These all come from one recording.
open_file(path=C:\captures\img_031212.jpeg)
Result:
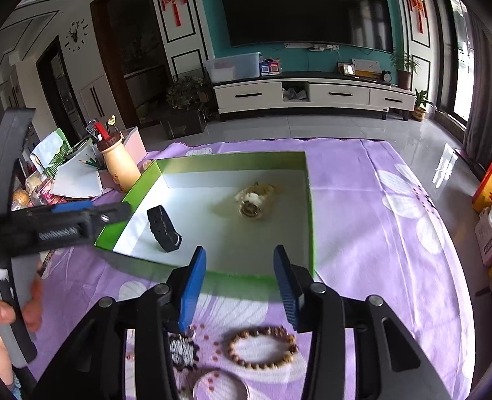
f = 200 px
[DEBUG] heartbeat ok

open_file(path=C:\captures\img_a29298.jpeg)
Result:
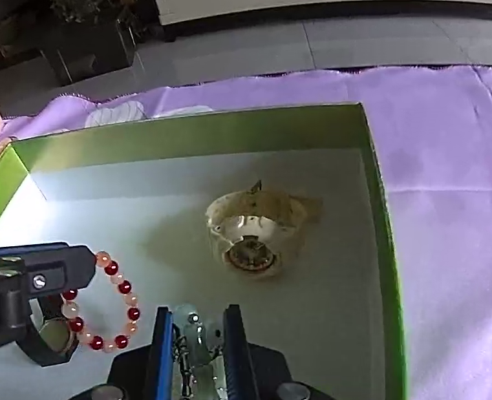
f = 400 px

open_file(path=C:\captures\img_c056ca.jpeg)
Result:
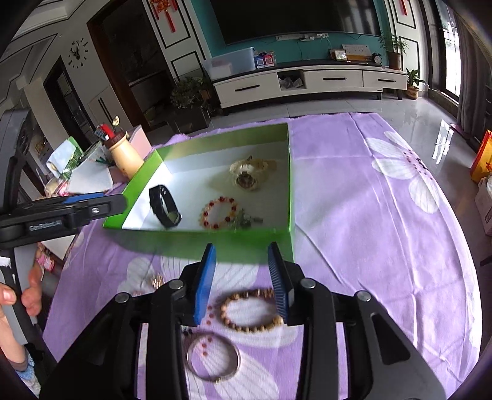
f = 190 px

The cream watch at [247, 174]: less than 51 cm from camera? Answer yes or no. yes
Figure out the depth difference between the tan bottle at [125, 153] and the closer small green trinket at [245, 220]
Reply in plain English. How much farther the tan bottle at [125, 153] is than the small green trinket at [245, 220] from the camera: 14.2 cm.
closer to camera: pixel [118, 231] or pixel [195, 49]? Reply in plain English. Looking at pixel [118, 231] and pixel [195, 49], the camera sits closer to pixel [118, 231].
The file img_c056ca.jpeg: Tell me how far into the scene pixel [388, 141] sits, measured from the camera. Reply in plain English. The distance between the lens and pixel [388, 141] is 29.9 cm.
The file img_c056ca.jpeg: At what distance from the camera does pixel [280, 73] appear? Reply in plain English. By my estimate, pixel [280, 73] is 147.8 cm from the camera.
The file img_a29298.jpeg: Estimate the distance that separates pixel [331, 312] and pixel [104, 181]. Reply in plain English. A string stretched from pixel [331, 312] to pixel [104, 181] would measure 20.4 cm.
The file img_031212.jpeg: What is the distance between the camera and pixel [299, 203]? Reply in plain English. By my estimate, pixel [299, 203] is 30.8 cm from the camera.
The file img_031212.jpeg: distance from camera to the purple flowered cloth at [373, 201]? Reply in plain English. The depth of the purple flowered cloth at [373, 201] is 29.1 cm.
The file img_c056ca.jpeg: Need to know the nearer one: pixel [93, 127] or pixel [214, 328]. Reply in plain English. Looking at pixel [93, 127] and pixel [214, 328], what sits nearer the lens is pixel [214, 328].
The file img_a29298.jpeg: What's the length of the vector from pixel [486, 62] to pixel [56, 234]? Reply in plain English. Measured in 3D, the distance from pixel [486, 62] to pixel [56, 234] is 155.1 cm.
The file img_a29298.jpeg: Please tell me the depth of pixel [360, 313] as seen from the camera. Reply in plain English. The range from the camera to pixel [360, 313] is 21.4 cm.
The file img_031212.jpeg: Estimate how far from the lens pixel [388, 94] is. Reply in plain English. The camera sees pixel [388, 94] at a depth of 132.9 cm.
